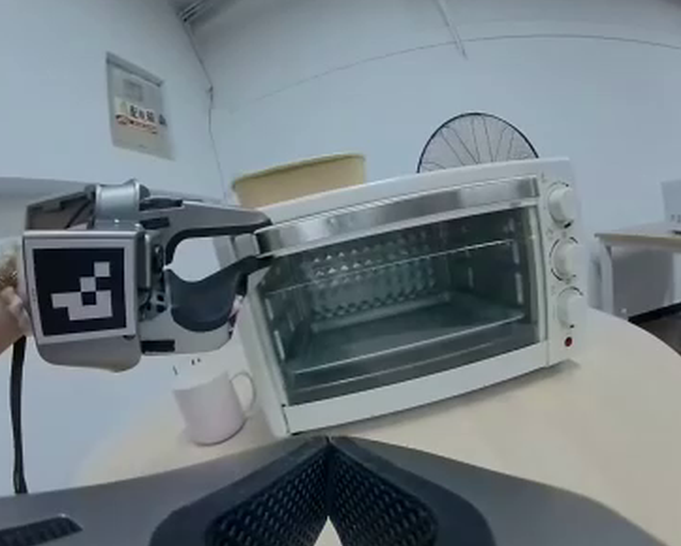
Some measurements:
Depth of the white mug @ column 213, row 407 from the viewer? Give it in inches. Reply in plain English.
From the viewpoint of this photo, the white mug @ column 213, row 407 is 12.9in away.
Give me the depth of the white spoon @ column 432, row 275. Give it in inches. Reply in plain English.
I can't tell, because I don't see any white spoon.
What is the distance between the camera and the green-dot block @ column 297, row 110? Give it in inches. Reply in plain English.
I don't see a green-dot block.
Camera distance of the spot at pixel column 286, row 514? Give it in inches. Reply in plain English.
The photo places the spot at pixel column 286, row 514 at a depth of 2.9in.
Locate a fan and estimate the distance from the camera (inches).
column 475, row 144, 46.5in
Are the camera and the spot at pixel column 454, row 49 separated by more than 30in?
yes
